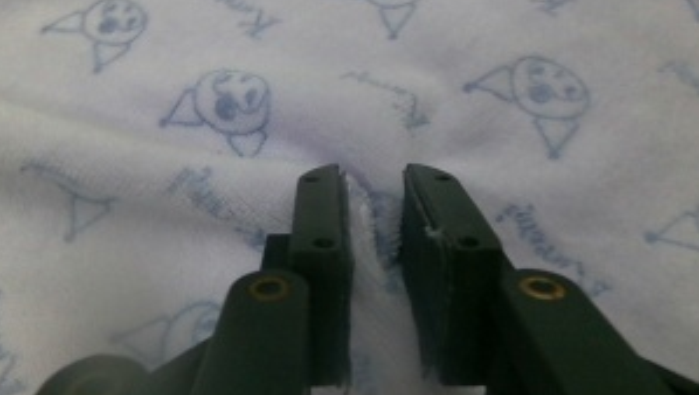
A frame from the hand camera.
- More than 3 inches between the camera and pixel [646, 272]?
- yes
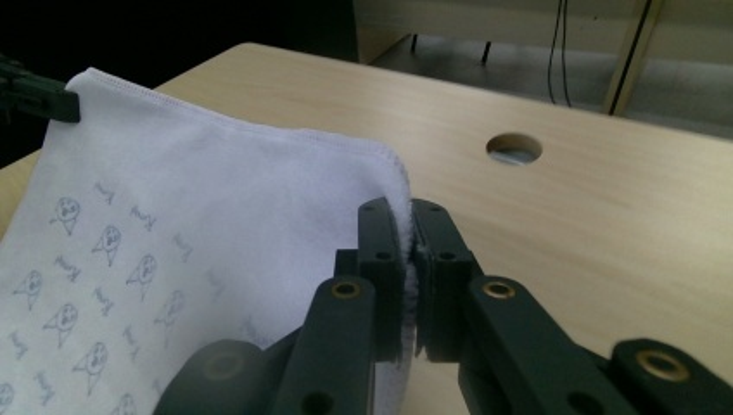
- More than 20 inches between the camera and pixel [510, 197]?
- no
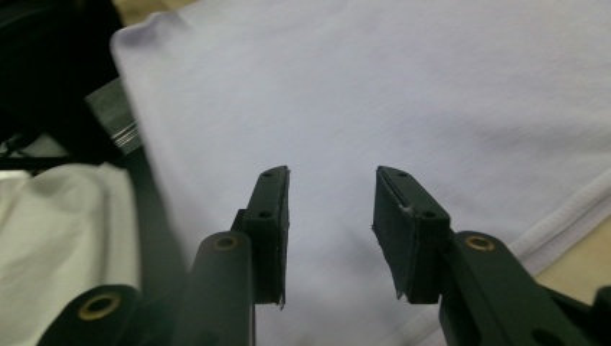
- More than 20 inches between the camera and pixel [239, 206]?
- no
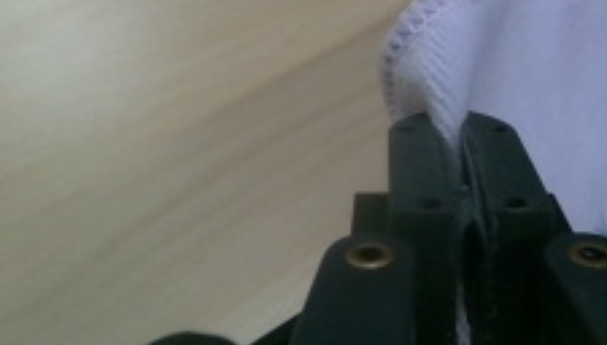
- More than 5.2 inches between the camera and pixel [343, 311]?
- no
